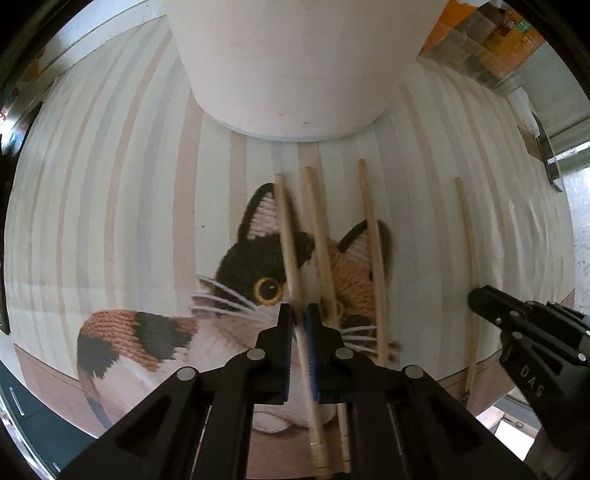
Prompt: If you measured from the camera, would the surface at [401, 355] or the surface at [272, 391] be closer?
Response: The surface at [272, 391]

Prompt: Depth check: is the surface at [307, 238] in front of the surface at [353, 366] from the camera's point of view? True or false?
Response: False

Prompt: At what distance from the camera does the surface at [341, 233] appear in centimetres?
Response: 11.6 cm

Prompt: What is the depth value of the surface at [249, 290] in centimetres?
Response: 11.5 cm

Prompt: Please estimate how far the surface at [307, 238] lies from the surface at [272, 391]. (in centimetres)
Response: 7.8 cm

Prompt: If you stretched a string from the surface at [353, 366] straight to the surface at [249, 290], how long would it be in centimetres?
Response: 6.7 cm

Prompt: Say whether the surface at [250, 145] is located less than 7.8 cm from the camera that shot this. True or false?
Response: False

